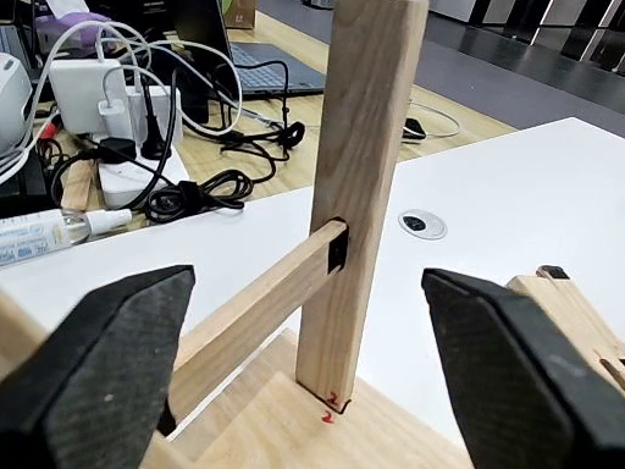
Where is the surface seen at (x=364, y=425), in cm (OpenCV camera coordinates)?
(3.2, 11.8, 21.9)

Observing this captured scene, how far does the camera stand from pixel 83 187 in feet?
1.35

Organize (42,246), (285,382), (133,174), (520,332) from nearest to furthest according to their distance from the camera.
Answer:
(520,332) → (285,382) → (42,246) → (133,174)

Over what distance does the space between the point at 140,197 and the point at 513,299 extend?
38.8cm

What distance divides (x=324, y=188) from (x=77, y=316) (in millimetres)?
135

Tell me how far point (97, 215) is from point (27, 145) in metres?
0.15

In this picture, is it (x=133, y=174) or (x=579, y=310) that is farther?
(x=133, y=174)

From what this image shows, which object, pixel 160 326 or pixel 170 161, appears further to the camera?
pixel 170 161

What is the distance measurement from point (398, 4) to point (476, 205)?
0.41 m

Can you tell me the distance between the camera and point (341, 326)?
0.20 metres

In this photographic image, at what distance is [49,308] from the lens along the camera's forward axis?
284mm

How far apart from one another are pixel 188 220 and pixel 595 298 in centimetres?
43.7

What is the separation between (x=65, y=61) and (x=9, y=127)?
10.5cm

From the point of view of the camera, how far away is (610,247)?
47.0 centimetres

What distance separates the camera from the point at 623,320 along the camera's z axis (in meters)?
0.37

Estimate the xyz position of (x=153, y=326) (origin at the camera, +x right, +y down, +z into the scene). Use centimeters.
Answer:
(-3.3, 1.9, 7.5)

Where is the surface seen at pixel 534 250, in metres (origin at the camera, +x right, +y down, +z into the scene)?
(0.263, 0.020, 0.443)

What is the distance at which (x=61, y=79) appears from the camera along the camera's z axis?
1.369 ft

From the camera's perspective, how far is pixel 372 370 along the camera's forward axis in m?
0.28

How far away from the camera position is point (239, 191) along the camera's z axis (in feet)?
1.47

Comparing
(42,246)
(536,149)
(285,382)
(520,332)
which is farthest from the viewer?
(536,149)

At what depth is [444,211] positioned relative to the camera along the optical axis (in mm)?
484
